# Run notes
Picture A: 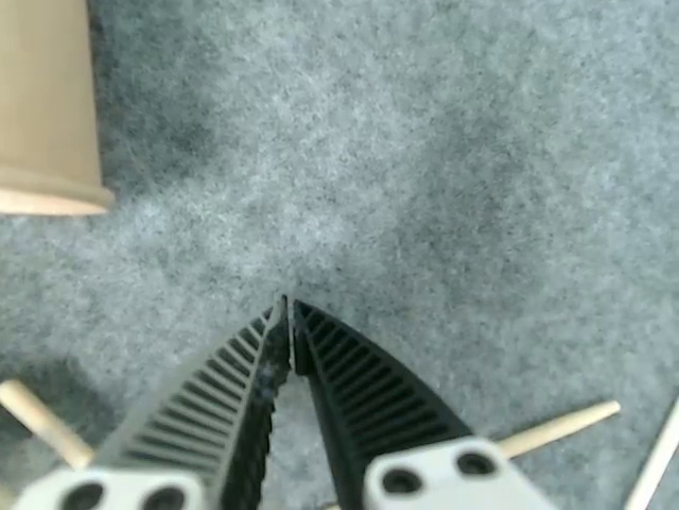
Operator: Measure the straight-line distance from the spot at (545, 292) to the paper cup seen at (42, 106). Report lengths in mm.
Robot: 140
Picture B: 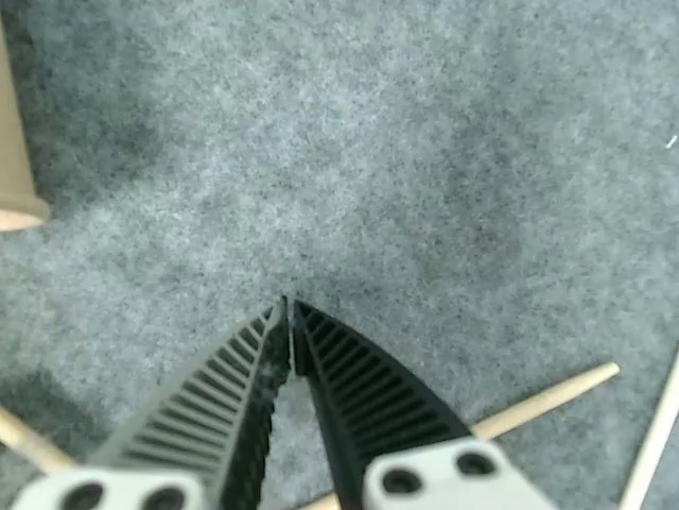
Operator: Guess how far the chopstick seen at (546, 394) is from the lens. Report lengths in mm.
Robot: 152
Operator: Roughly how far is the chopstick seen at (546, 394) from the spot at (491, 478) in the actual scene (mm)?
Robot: 93
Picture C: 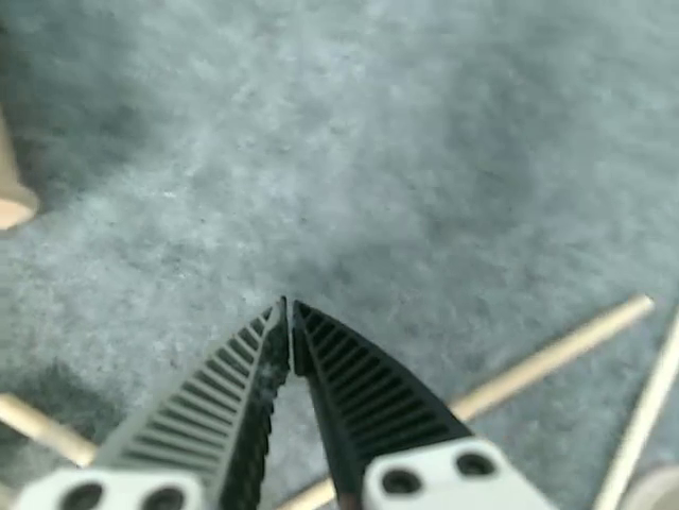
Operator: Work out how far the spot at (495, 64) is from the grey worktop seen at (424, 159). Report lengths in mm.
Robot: 32
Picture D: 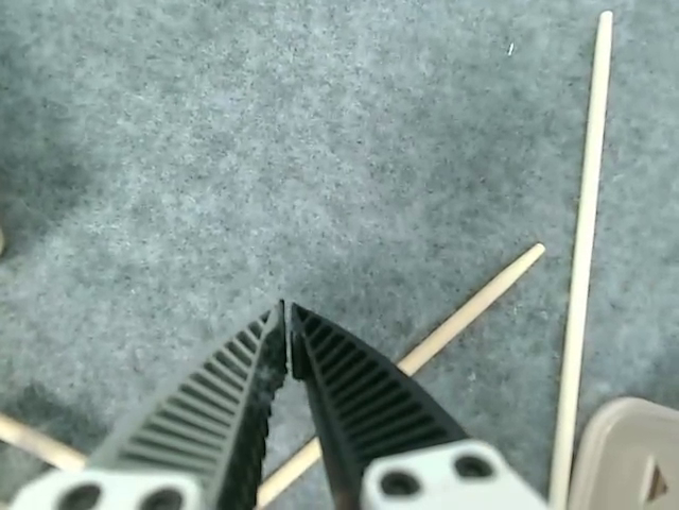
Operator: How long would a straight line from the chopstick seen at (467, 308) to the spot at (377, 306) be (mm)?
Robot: 31
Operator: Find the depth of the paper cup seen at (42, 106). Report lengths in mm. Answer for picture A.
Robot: 71
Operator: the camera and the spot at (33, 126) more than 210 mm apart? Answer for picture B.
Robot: no
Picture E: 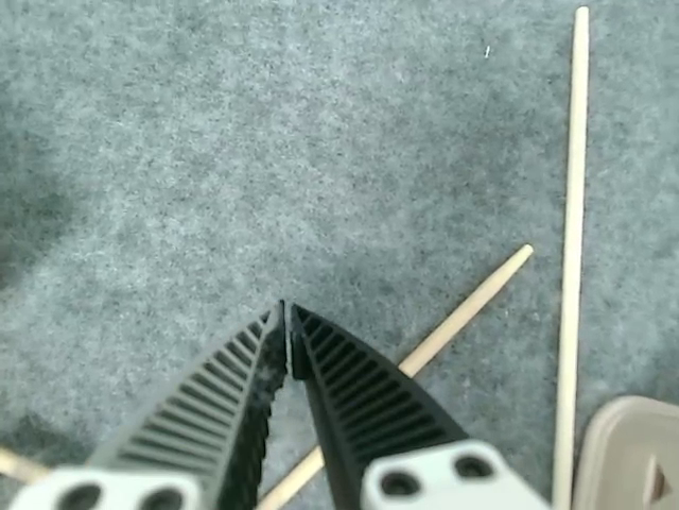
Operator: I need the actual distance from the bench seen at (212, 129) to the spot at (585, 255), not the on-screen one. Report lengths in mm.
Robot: 139
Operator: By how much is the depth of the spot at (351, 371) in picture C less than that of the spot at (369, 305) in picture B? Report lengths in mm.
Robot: 39
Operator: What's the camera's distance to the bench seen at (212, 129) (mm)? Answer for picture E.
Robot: 162
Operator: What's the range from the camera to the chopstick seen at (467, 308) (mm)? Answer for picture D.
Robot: 163
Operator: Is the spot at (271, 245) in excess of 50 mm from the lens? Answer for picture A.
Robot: yes
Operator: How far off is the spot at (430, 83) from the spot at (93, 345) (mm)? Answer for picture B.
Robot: 114
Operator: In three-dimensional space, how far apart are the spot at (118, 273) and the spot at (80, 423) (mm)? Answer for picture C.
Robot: 42
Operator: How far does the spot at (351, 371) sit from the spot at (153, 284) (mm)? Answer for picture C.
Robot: 60
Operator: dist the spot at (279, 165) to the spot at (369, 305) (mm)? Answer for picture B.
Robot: 47
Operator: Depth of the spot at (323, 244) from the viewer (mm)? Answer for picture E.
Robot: 161
